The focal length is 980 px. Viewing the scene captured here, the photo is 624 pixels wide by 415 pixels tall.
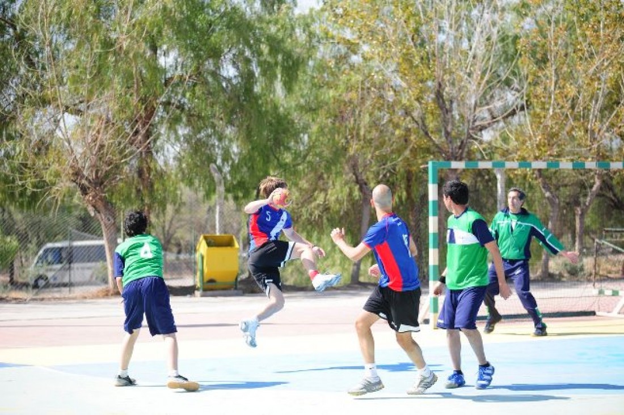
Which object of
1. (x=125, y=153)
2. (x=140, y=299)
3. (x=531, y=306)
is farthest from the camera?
(x=125, y=153)

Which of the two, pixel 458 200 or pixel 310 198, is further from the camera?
pixel 310 198

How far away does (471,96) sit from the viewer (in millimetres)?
26688

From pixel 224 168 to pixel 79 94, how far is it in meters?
4.25

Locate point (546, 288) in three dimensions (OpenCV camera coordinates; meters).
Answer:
(5.94, 2.07, 24.86)

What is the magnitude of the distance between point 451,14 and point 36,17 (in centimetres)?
1078

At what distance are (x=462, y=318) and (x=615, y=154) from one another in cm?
2281

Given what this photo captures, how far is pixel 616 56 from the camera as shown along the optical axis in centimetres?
2802

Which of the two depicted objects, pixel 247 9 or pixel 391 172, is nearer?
pixel 247 9

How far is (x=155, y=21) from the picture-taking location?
23781 millimetres

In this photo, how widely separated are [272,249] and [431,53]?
17.6m

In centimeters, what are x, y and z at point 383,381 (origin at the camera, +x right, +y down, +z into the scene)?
(68, 165, 928)

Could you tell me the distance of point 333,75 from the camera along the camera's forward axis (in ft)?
95.9

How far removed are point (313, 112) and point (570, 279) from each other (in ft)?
28.3

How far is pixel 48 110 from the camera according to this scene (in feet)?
77.6

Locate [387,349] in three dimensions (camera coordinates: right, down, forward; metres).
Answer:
(0.92, 1.72, 11.86)

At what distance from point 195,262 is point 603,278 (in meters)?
10.5

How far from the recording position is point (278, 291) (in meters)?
10.5

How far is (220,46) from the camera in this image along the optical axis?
2473 cm

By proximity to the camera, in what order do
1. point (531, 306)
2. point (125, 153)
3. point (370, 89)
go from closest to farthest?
point (531, 306) → point (125, 153) → point (370, 89)

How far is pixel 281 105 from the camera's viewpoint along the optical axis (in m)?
27.7

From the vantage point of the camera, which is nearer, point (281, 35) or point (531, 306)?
point (531, 306)

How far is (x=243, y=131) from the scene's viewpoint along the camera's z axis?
2538cm
